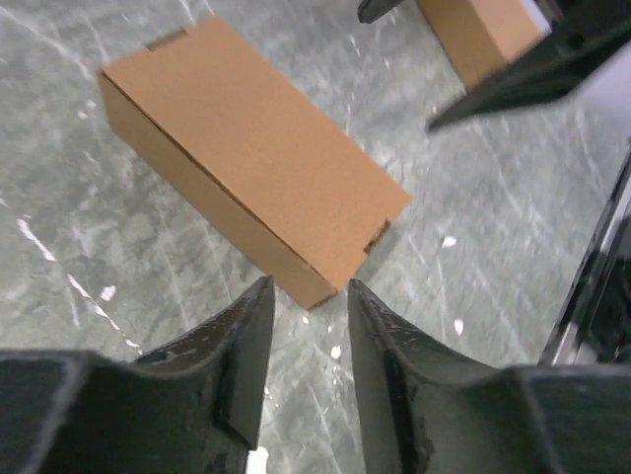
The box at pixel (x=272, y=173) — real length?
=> approximately 178 millimeters
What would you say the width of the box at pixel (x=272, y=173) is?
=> approximately 100 millimeters
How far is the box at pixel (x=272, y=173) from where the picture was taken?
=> approximately 224 millimeters
